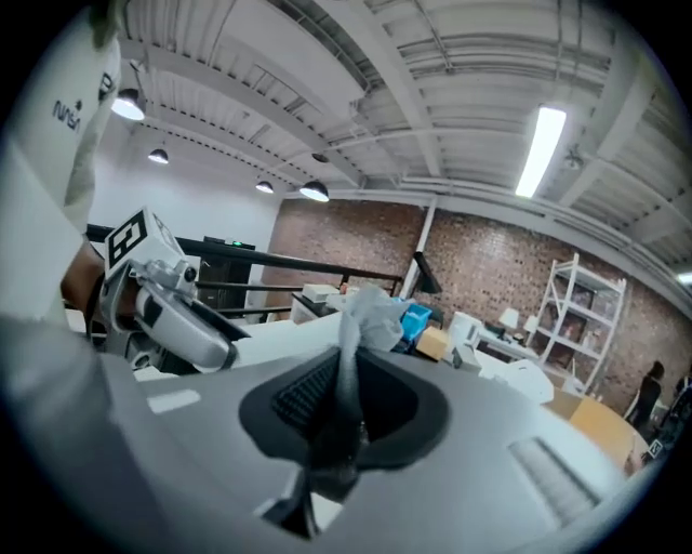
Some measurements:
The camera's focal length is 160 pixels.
How far is the surface at (351, 171) to the surface at (421, 226) (m)?
Answer:
approximately 1.87 m
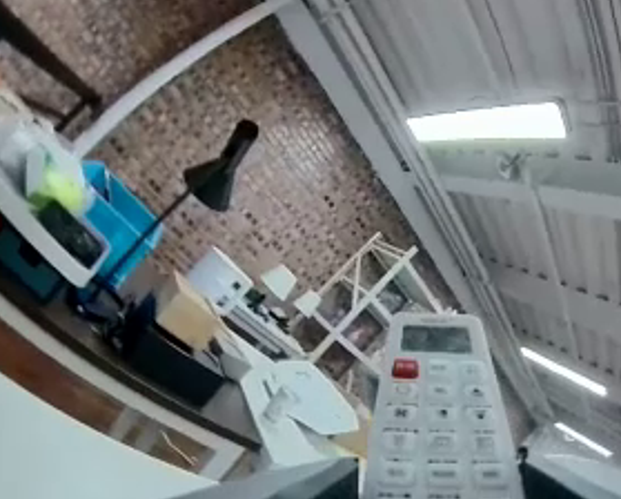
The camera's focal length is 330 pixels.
How far is the surface at (582, 137) to the surface at (541, 148) (m)?
Answer:
approximately 0.35 m
